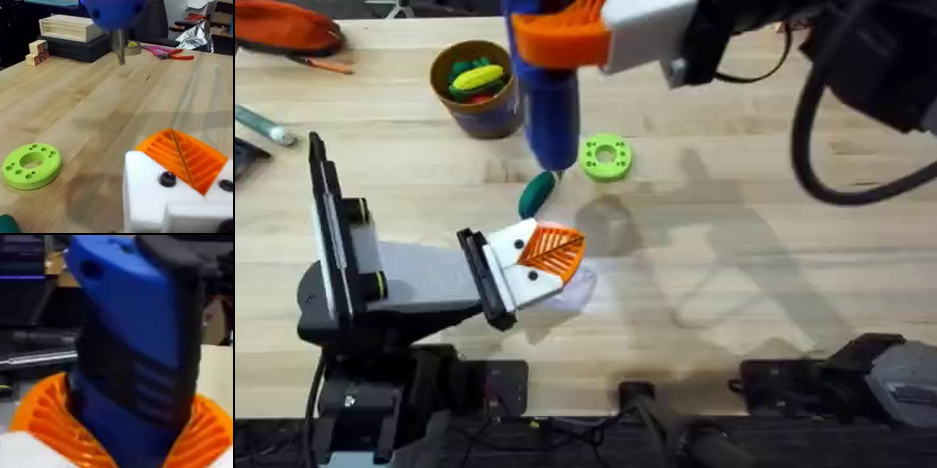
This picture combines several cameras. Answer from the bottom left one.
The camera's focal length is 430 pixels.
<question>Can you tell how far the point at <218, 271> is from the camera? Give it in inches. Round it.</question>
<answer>The camera is 101 in from the point at <218, 271>.</answer>
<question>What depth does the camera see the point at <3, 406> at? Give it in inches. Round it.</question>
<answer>14 in or so.</answer>
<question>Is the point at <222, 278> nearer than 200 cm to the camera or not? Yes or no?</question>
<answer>No</answer>
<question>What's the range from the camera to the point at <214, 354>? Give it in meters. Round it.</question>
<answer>Maybe 0.91 m.</answer>
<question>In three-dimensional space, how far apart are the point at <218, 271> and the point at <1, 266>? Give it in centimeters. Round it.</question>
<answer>Just about 164 cm.</answer>
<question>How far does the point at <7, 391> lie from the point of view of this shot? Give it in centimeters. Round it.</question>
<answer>35 cm or so.</answer>
